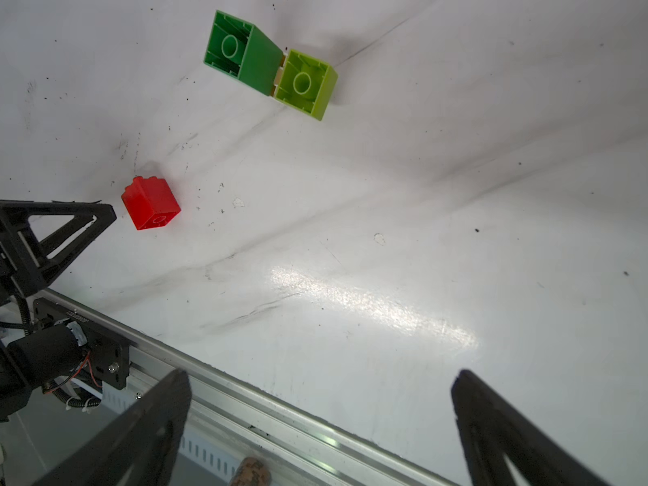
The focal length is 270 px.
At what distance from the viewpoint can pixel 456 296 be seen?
20.9 centimetres

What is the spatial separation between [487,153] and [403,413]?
20.6 cm

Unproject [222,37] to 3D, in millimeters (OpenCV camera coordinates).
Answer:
(-69, -131, 179)

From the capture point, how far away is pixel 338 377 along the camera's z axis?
0.256 metres

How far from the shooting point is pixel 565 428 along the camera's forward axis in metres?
0.200

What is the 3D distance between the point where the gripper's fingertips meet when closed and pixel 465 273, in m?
0.153

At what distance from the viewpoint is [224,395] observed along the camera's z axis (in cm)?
31.2

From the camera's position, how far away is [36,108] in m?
0.342

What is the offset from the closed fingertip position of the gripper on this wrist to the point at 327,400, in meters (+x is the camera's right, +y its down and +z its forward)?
(0.004, 0.092, 0.167)

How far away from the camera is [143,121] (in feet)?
0.934

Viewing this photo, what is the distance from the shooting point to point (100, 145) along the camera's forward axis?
0.313 m

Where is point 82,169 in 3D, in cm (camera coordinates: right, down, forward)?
(-30.2, -8.6, 33.1)

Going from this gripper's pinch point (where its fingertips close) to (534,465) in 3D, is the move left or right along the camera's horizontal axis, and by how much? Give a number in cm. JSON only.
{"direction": "right", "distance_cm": 4.8}

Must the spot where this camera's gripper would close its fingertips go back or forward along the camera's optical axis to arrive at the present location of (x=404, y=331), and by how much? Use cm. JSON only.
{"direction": "forward", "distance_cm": 13.1}

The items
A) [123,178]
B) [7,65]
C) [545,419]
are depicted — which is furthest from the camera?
[7,65]

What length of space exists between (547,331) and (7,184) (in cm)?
67.7

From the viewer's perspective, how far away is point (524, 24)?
16.8 centimetres

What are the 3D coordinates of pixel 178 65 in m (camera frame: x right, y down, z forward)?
(-0.142, -0.162, 0.258)

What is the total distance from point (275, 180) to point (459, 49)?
0.164 m

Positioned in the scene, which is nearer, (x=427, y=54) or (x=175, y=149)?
(x=427, y=54)

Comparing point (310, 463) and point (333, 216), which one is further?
point (310, 463)

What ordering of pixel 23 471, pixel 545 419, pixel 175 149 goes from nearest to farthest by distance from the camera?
1. pixel 545 419
2. pixel 175 149
3. pixel 23 471

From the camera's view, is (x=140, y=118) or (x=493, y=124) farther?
(x=140, y=118)

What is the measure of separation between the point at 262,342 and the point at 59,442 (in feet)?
1.583

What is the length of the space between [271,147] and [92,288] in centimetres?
32.5

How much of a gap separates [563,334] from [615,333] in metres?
0.026

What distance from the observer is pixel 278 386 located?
11.12 inches
